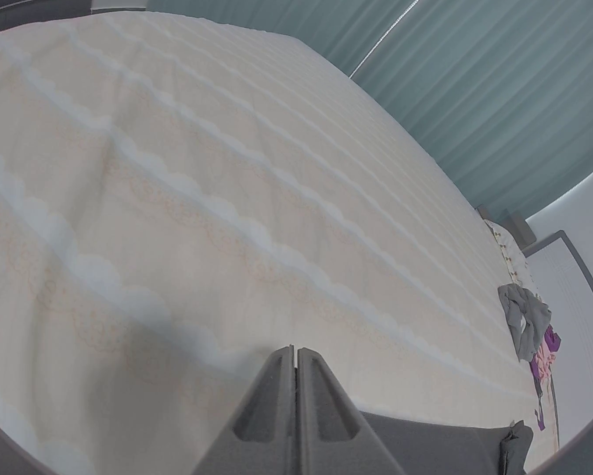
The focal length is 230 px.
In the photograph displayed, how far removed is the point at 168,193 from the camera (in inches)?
5.22

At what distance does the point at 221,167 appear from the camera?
0.560 ft

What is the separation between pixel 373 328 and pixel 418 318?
8.1 cm

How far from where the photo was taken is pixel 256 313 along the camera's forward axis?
5.01 inches

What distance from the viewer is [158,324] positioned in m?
0.094

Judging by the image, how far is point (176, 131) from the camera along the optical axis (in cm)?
16.4

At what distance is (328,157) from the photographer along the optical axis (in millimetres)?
287

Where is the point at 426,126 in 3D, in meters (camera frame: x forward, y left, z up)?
(1.220, -0.817, 0.697)

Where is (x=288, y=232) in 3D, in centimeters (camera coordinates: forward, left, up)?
(17.5, 0.6, 0.4)

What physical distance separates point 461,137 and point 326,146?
4.729 feet

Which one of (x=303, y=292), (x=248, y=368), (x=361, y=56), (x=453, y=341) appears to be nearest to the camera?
(x=248, y=368)

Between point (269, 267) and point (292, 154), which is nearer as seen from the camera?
point (269, 267)

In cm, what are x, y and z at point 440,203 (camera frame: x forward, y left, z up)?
(56.0, -39.8, 9.3)

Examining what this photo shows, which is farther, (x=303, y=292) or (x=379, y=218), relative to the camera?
(x=379, y=218)

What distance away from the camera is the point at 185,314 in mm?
104

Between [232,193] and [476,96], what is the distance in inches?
63.72

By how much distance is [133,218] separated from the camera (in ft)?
0.365

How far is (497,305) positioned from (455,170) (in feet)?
4.027

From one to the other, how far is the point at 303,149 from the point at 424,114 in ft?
4.471

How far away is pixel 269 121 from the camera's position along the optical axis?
10.01 inches

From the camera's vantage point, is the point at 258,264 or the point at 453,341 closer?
the point at 258,264

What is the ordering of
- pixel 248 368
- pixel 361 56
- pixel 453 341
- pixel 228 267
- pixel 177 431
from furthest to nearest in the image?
pixel 361 56, pixel 453 341, pixel 228 267, pixel 248 368, pixel 177 431

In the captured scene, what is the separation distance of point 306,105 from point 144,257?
36.0cm
